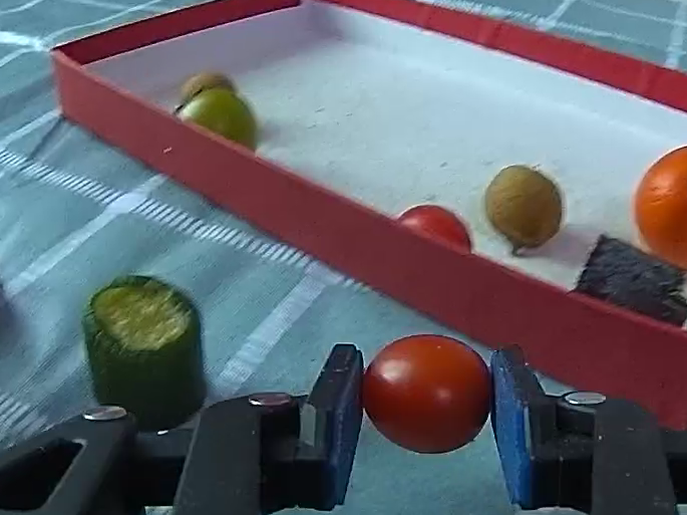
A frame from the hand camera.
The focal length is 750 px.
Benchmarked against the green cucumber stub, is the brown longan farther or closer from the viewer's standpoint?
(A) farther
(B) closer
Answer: A
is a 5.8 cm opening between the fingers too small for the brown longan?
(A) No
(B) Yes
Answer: A
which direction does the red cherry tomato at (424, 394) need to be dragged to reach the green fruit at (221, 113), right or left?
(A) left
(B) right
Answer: A
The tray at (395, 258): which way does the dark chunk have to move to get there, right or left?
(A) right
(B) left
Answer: B
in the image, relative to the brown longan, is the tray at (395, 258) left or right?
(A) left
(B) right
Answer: A
